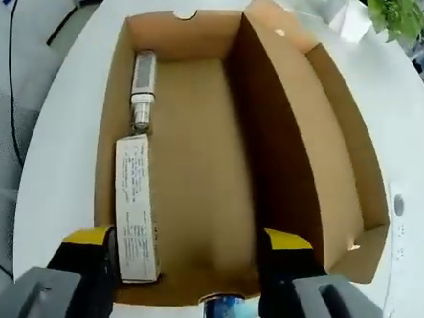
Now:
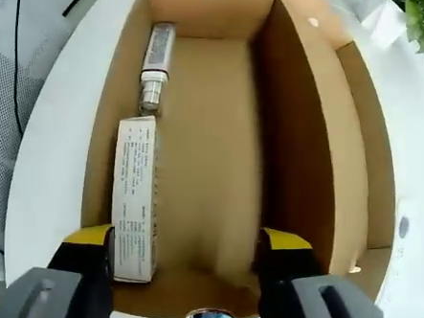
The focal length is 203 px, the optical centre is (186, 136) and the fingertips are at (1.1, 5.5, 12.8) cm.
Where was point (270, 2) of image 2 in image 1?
[238, 21]
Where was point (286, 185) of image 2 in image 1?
[272, 182]
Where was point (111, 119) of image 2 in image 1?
[111, 139]
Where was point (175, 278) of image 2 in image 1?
[180, 274]
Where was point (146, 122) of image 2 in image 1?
[140, 139]
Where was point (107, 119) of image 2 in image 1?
[108, 139]
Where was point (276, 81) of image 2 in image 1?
[250, 92]
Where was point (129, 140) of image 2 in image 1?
[126, 156]
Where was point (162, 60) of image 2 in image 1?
[148, 84]
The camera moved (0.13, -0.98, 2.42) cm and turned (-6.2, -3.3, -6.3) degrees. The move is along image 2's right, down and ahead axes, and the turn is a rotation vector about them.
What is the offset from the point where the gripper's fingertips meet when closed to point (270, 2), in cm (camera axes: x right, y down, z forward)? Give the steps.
Match in image 1: (238, 21)
Lens distortion: too large to triangulate
Estimated depth ≈ 18.0 cm
Right of the camera ≈ 9.7 cm
Down from the camera ≈ -15.4 cm
Offset = (right, down, depth) - fingertips = (9.7, -15.4, 18.0) - (1.1, 5.5, 12.8) = (8.6, -20.9, 5.2) cm
Would the fingertips close on that exact spot? no
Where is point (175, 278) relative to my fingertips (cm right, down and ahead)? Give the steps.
Match in image 1: (180, 274)
Lens distortion: noticeable, but triangulation still works here
Corrected for the turn = (180, 274) rotated by (6.2, 3.3, 6.3) degrees = (179, 243)
Disparity in y = 243 - 278 = -35 px
Pixels from centre = 243 - 136 = 107 px
Depth = (focal length × move down - pixels from centre × move ahead) / disparity = (203 × (-0.98) - 107 × 2.42) / (-35) = (-198.94 - 258.94) / (-35) = -457.88 / (-35) = 13.1 cm
Right of the camera ≈ -0.8 cm
Down from the camera ≈ 11.1 cm
Offset = (right, down, depth) - fingertips = (-0.8, 11.1, 13.1) - (1.1, 5.5, 12.8) = (-1.9, 5.6, 0.3) cm
Would the fingertips close on that exact spot? no
